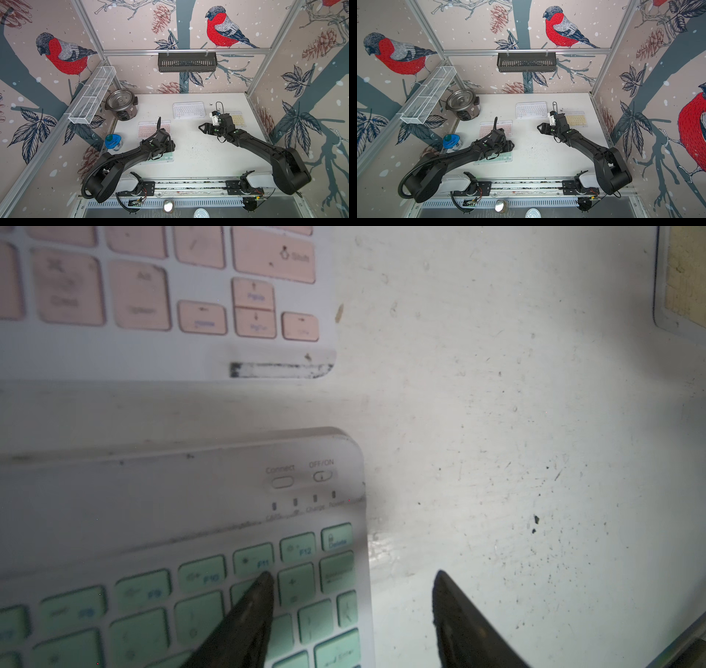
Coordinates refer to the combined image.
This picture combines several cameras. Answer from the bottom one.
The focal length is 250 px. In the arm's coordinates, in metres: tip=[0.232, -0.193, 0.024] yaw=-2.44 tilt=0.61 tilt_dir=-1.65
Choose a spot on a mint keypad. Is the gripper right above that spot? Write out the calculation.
Mint keypad: pixel (153, 600)
Spot straight below the gripper: (345, 575)
Offset right in the image ≈ -0.063 m
Offset up in the image ≈ 0.007 m (measured in the arm's xy plane; from this camera angle, the point appears below the landing spot)
Image right, in the arm's axes = (cos(yaw), sin(yaw)) = (cos(-2.44), sin(-2.44)) = (-0.764, -0.645)
Image up, in the arm's axes = (-sin(yaw), cos(yaw)) = (0.645, -0.764)
Move = offset right * image right + offset up * image up = -0.063 * (-0.764, -0.645) + 0.007 * (0.645, -0.764) = (0.053, 0.035) m
Goal = tip + move = (0.232, -0.193) + (0.053, 0.035) = (0.285, -0.158) m
Length of the move = sqrt(0.053^2 + 0.035^2) = 0.064 m
Lined up (within 0.02 m)? 0.064 >= 0.02, so no
